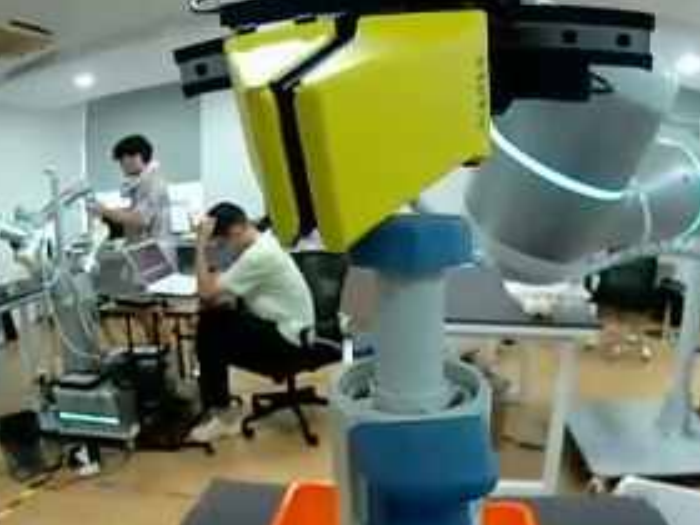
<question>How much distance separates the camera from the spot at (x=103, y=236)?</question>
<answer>About 307.8 centimeters.</answer>
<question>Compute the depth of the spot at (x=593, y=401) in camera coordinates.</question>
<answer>About 260.2 centimeters.</answer>
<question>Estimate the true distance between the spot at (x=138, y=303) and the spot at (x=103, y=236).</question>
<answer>About 103.1 centimeters.</answer>
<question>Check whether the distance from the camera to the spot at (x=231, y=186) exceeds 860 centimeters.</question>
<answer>No.</answer>
